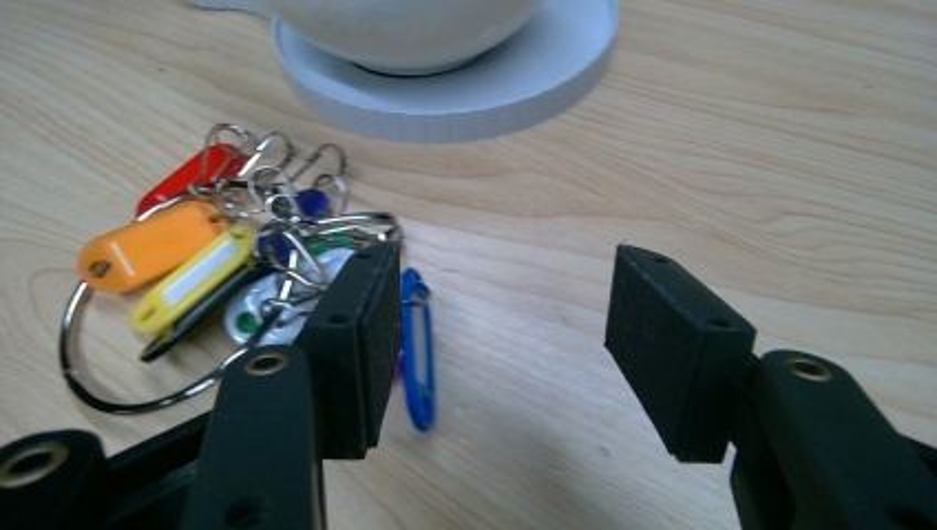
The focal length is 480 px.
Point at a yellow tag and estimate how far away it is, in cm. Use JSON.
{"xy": [186, 285], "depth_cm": 15.0}
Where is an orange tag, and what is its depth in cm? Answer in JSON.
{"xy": [135, 255], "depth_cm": 15.8}
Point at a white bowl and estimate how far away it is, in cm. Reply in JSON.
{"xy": [401, 38], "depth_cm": 16.9}
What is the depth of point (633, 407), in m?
0.140
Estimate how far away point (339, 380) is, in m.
0.075
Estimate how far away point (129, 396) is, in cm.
14.6
